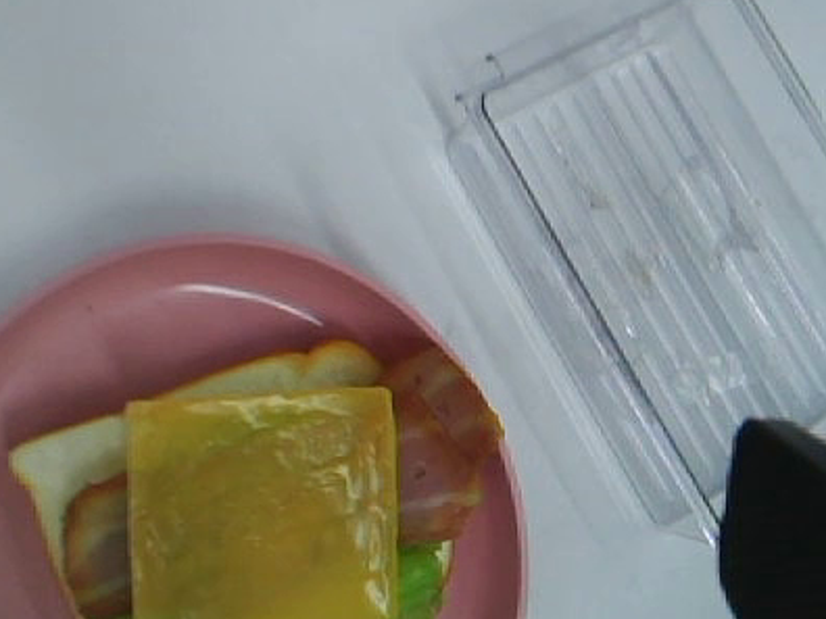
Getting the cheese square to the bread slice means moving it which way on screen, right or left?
left
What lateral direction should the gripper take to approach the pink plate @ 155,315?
left
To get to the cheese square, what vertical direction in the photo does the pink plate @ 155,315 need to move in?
down
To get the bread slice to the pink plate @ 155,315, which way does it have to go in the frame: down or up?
up
